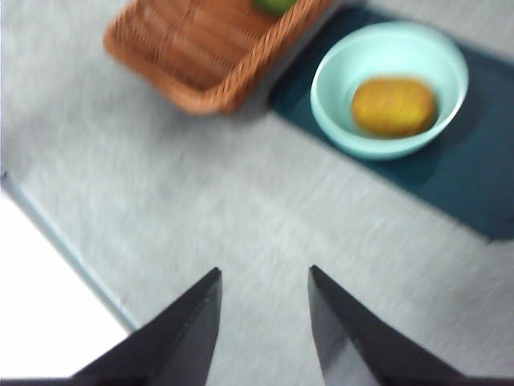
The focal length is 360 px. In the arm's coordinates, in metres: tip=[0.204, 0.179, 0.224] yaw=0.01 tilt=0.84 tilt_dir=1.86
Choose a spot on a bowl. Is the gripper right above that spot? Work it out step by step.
Bowl: pixel (395, 48)
Going straight down, the gripper lands at: (334, 326)
Offset right in the picture ≈ 0.076 m
Offset up in the picture ≈ 0.229 m
Picture right, in the arm's axes = (cos(yaw), sin(yaw)) = (cos(0.01), sin(0.01)) = (1.000, 0.010)
Picture up, in the arm's axes = (-sin(yaw), cos(yaw)) = (-0.010, 1.000)
Move = offset right × picture right + offset up × picture up = 0.076 × (1.000, 0.010) + 0.229 × (-0.010, 1.000) = (0.074, 0.230) m
Goal = tip + move = (0.204, 0.179) + (0.074, 0.230) = (0.278, 0.409) m
Length of the move = √(0.074² + 0.230²) = 0.242 m
Lined up (within 0.02 m)? 0.242 ≥ 0.02, so no
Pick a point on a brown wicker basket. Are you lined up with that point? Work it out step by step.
Brown wicker basket: pixel (204, 51)
Going straight down, the gripper lands at: (334, 326)
Offset right in the picture ≈ -0.127 m
Offset up in the picture ≈ 0.305 m
Picture right, in the arm's axes = (cos(yaw), sin(yaw)) = (cos(0.01), sin(0.01)) = (1.000, 0.010)
Picture up, in the arm's axes = (-sin(yaw), cos(yaw)) = (-0.010, 1.000)
Move = offset right × picture right + offset up × picture up = -0.127 × (1.000, 0.010) + 0.305 × (-0.010, 1.000) = (-0.130, 0.304) m
Goal = tip + move = (0.204, 0.179) + (-0.130, 0.304) = (0.074, 0.483) m
Length of the move = √((-0.130)² + 0.304²) = 0.331 m
Lined up (within 0.02 m)? 0.331 ≥ 0.02, so no
